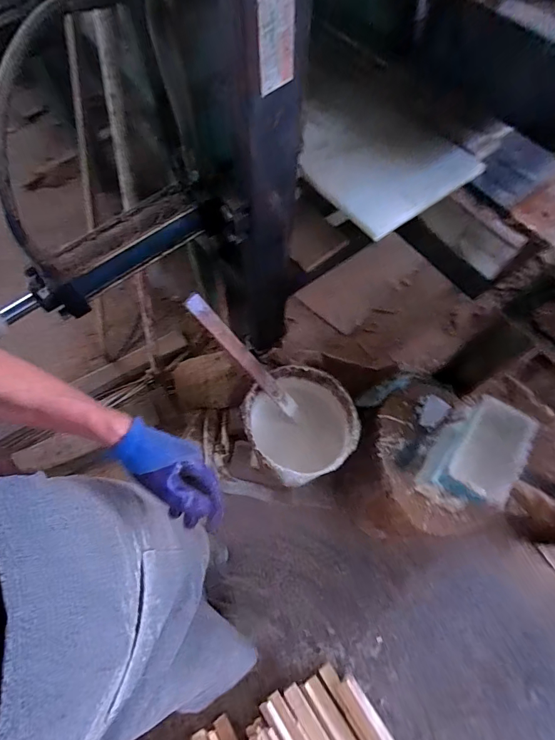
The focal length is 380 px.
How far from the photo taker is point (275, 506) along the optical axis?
1.292m

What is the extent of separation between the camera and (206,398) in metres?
1.393

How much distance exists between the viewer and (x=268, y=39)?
1.485 feet

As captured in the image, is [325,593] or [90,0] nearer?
[90,0]

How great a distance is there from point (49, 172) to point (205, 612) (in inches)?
89.14

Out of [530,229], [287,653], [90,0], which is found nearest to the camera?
[90,0]

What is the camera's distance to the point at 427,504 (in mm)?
885

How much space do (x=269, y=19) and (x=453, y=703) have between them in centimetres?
163.8

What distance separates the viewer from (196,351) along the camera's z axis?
60.72 inches

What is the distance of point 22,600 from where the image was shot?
0.217m

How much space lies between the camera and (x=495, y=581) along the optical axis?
1229 mm

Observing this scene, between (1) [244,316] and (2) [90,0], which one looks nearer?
(2) [90,0]

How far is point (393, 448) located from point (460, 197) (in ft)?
1.792

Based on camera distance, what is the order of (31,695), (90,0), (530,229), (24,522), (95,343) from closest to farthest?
1. (31,695)
2. (24,522)
3. (90,0)
4. (530,229)
5. (95,343)

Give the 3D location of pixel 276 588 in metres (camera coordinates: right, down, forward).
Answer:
(-0.010, 0.709, 1.206)

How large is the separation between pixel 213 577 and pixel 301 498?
382mm

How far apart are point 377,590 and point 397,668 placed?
0.675 feet

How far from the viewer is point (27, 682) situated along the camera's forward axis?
0.204m

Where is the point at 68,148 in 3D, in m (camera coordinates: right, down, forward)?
(-1.203, -1.261, 2.076)

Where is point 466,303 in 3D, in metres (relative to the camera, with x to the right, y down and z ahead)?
(0.765, -0.271, 1.642)

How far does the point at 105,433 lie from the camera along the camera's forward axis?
41.6 cm

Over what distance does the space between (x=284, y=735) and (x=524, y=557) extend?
2.895ft

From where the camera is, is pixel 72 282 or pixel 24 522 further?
pixel 72 282
